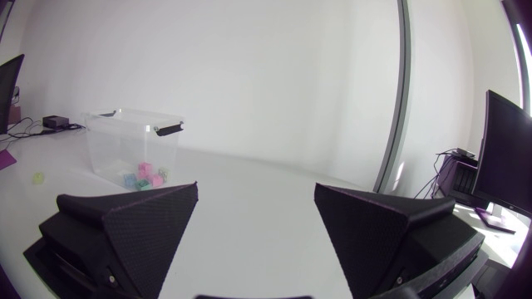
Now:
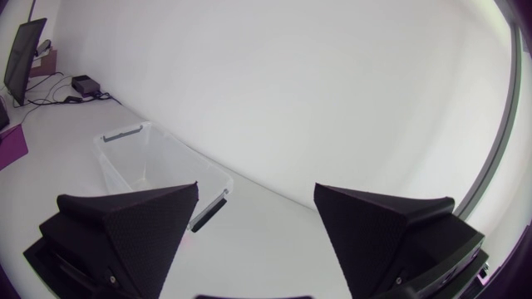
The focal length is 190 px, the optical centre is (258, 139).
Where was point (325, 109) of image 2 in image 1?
[246, 74]
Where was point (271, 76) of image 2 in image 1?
[201, 65]
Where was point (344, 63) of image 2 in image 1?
[251, 39]
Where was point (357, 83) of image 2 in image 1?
[265, 49]
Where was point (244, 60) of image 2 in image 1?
[180, 59]
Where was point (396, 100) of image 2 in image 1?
[300, 51]
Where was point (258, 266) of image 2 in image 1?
[226, 193]
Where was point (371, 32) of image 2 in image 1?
[265, 12]
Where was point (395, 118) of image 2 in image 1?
[304, 63]
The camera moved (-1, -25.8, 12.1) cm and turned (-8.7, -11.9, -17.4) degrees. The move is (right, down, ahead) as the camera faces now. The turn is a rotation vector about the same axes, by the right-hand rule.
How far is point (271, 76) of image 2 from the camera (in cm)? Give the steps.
Same point in image 1: (201, 65)
Lens distortion: too large to triangulate
Estimated depth ~ 56.7 cm
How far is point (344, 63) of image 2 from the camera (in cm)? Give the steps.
Same point in image 1: (251, 39)
Lens distortion: too large to triangulate
Estimated depth ~ 49.6 cm
